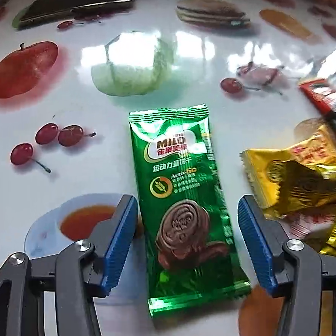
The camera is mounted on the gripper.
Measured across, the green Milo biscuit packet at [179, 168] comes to 46 millimetres.
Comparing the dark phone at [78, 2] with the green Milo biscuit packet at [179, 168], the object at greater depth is the dark phone.
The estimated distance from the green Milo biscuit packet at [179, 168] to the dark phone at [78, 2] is 261 millimetres.
